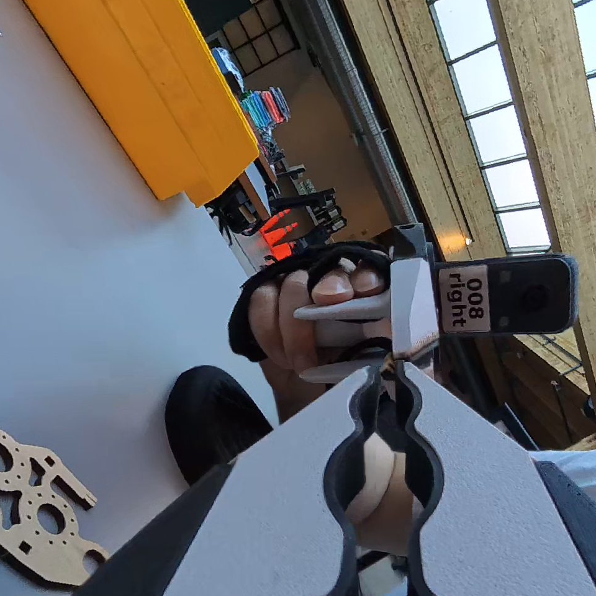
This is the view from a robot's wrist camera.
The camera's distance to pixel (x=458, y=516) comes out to 7.4 centimetres.
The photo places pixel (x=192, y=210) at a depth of 64.1 centimetres.
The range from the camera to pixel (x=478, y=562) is 6.5 centimetres.
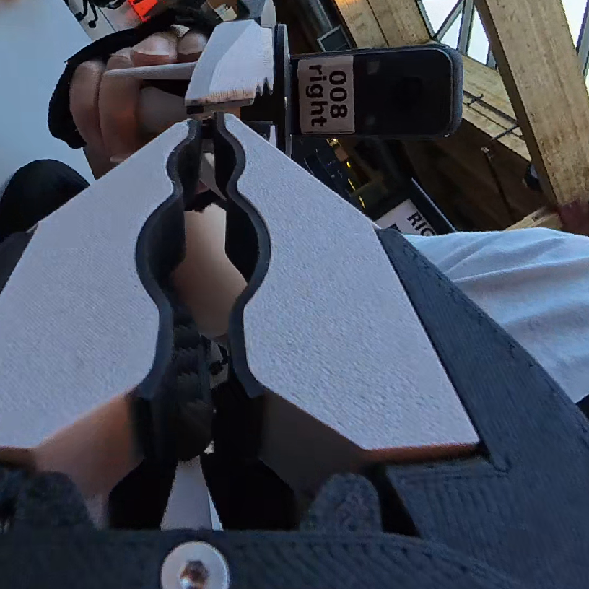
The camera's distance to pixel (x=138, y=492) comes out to 26.2 centimetres.
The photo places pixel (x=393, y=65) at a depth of 27.1 centimetres.
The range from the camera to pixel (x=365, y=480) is 6.8 centimetres.
